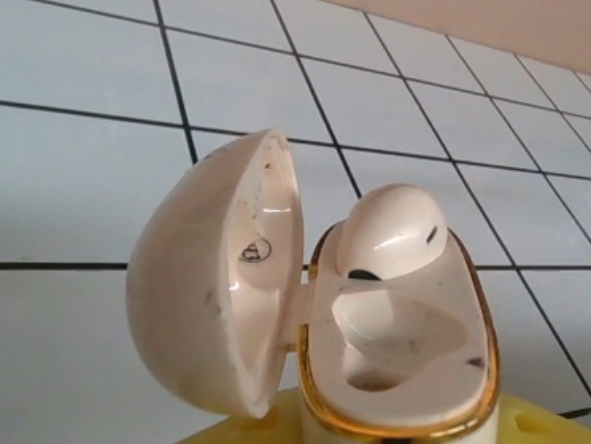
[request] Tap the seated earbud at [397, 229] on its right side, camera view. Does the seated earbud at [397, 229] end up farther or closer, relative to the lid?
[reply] closer
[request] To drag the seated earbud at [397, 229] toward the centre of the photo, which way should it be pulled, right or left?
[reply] left
